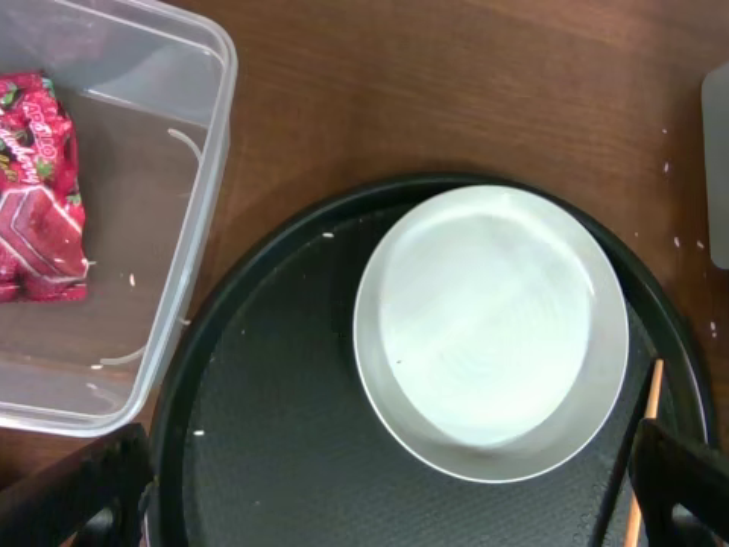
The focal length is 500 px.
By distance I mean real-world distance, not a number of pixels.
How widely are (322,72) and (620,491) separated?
1.156ft

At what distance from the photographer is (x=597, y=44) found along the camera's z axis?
38.1cm

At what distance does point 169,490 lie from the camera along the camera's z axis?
276mm

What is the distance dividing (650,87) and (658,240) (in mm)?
128

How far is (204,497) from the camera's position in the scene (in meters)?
0.286

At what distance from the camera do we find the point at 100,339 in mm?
292

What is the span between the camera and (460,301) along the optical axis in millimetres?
325

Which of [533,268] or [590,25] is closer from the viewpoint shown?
[533,268]

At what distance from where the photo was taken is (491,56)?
363 mm

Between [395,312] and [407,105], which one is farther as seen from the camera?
[407,105]

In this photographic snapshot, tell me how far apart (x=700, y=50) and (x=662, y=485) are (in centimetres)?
45.3

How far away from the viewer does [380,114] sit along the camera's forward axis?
342 mm

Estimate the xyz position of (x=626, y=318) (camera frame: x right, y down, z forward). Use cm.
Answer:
(18.3, 3.1, 33.1)

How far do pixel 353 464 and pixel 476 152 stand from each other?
226 mm

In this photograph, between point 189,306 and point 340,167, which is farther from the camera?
point 340,167

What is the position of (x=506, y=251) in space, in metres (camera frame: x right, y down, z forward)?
(0.098, -0.015, 0.334)

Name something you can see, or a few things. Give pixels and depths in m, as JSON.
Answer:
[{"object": "small red snack wrapper", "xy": [22, 192], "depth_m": 0.285}]

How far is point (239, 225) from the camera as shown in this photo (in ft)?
1.033
